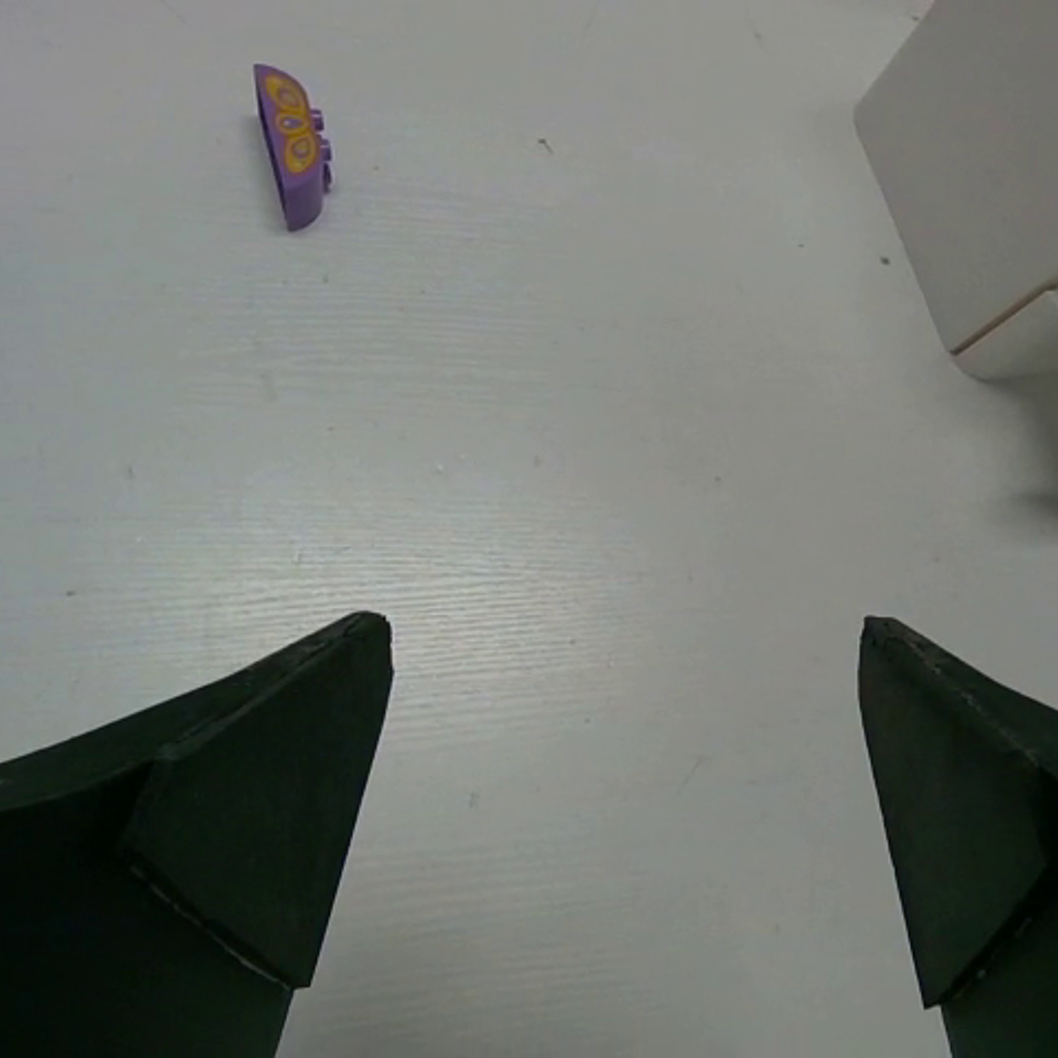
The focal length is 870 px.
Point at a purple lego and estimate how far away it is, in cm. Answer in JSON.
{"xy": [294, 126], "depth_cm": 37.2}
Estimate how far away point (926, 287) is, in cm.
50.6
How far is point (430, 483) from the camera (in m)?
0.38
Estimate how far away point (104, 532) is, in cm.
33.4
